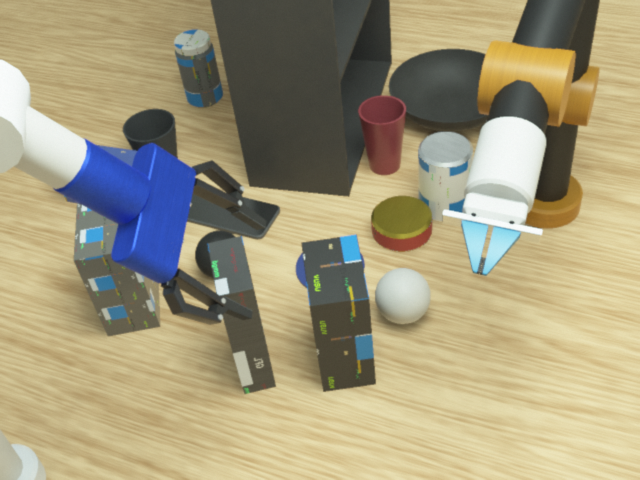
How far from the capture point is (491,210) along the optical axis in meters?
0.742

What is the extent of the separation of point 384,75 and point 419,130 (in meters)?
0.156

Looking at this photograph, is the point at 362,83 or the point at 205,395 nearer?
the point at 205,395

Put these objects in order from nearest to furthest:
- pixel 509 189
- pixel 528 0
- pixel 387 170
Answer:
pixel 509 189
pixel 528 0
pixel 387 170

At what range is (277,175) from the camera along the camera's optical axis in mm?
1244

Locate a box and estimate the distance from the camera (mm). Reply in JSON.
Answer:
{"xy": [340, 312], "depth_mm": 900}

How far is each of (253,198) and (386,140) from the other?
0.219 metres

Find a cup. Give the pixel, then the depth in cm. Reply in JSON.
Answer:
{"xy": [383, 134], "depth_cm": 119.8}

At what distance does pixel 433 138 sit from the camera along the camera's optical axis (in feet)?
3.754

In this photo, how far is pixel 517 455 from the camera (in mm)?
923

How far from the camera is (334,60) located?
1069 millimetres

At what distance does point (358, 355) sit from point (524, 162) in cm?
32.4

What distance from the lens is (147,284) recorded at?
1058 mm

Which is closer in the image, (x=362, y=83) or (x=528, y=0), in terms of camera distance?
(x=528, y=0)

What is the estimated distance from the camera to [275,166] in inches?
48.49

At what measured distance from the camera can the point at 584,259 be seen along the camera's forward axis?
111.2 centimetres

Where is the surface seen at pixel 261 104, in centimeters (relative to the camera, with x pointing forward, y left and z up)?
(115.2, 8.1, 18.8)

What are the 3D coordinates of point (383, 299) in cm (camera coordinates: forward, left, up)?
(102.8, -7.9, -7.4)

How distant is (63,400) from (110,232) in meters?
0.218
